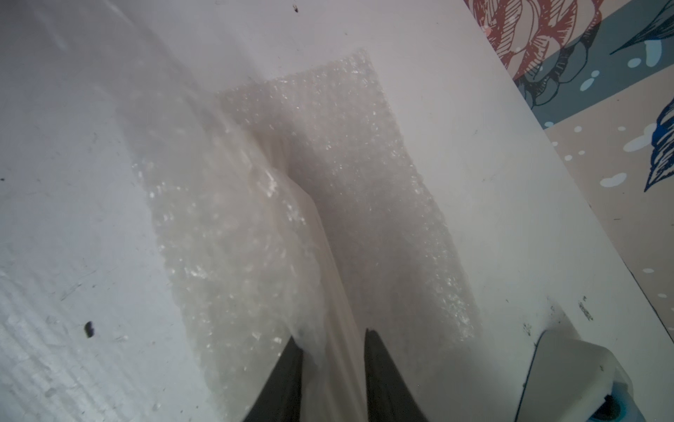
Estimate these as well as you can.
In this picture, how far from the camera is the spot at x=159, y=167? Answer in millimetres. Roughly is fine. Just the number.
145
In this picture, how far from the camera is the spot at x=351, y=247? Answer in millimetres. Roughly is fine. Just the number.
186
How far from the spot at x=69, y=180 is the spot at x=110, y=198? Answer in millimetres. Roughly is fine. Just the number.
20
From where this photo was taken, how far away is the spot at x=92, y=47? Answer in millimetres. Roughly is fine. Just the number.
143
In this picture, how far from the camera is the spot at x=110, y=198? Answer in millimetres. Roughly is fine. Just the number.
133
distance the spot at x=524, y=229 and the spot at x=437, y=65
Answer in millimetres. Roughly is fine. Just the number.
206
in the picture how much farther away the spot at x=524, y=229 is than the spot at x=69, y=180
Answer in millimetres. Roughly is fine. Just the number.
151
